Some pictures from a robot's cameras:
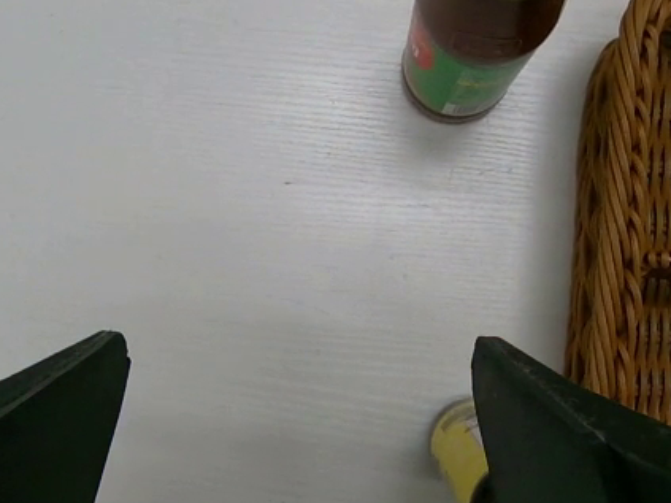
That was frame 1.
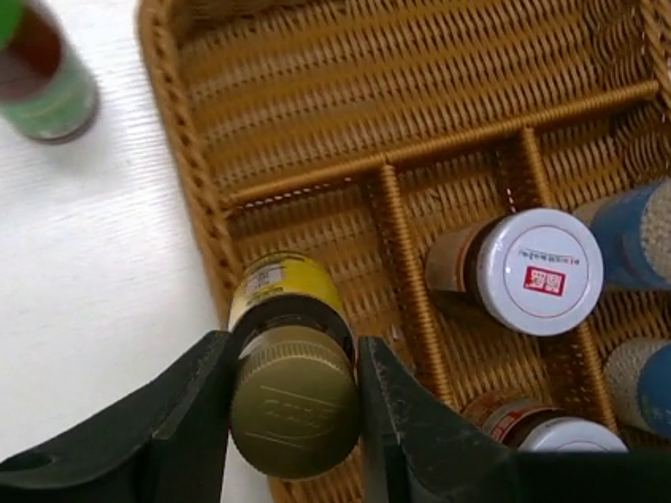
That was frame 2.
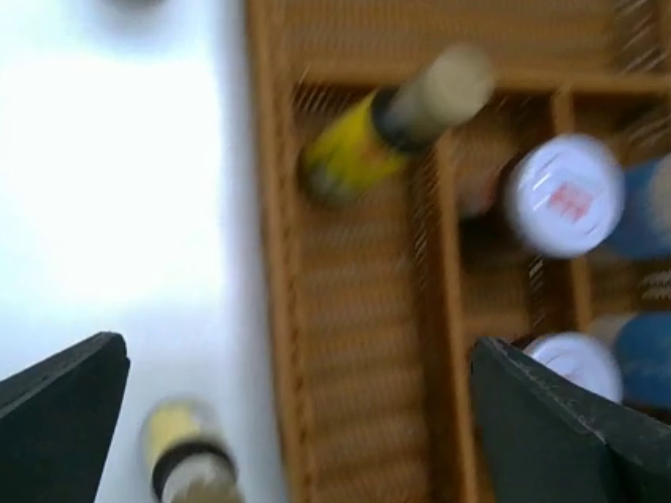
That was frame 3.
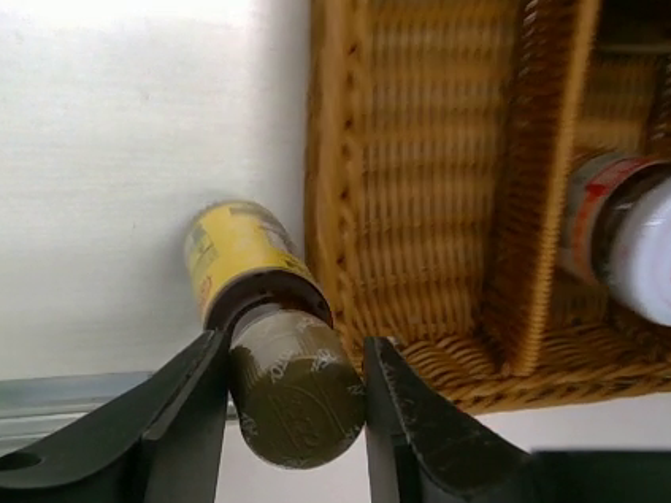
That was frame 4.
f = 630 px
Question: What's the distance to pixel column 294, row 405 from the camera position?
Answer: approximately 13.1 cm

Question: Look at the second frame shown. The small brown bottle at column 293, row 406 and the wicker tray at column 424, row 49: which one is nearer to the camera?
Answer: the small brown bottle

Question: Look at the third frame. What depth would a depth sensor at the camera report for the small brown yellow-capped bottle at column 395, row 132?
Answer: approximately 27.7 cm

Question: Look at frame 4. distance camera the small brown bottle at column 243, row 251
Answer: approximately 19.5 cm

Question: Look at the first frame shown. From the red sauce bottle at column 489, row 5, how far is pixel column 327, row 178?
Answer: approximately 13.6 cm

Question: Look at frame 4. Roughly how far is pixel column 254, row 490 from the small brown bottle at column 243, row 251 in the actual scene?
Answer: approximately 19.6 cm

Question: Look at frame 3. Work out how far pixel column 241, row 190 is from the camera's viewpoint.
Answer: approximately 38.2 cm

